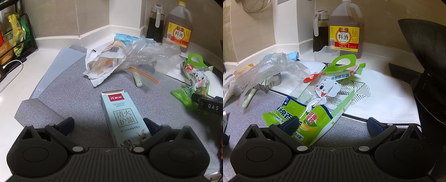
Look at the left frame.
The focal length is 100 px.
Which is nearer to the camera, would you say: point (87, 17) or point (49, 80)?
Point (49, 80)
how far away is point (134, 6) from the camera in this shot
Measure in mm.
Roughly 318 mm
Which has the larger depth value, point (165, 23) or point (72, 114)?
Point (165, 23)
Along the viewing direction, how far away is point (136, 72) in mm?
Roughly 229 mm
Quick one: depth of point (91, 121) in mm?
Roughly 151 mm
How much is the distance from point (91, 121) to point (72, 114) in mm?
Roughly 33 mm
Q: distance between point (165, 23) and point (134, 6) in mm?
Roughly 164 mm
